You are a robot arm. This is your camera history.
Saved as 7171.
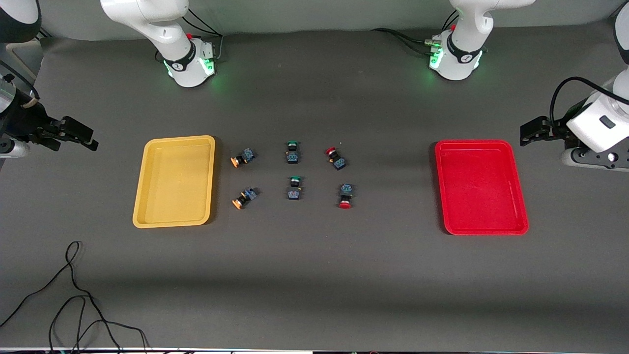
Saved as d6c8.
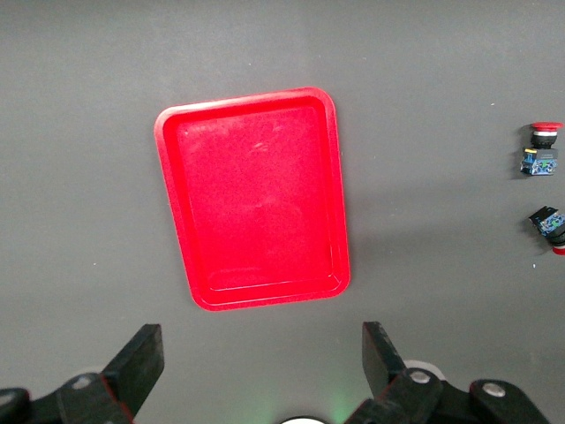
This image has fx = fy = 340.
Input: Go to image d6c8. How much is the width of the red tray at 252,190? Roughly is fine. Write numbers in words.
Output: twenty-seven centimetres
